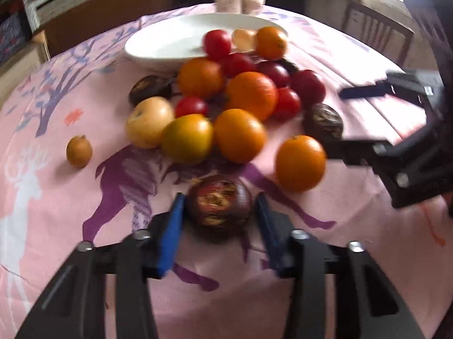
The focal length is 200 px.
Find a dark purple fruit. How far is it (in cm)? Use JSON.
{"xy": [219, 211], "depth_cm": 10.2}
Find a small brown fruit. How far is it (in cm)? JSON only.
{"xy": [79, 151], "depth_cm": 13.6}
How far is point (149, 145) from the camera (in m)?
0.139
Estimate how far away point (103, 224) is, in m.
0.115
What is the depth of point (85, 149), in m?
0.140
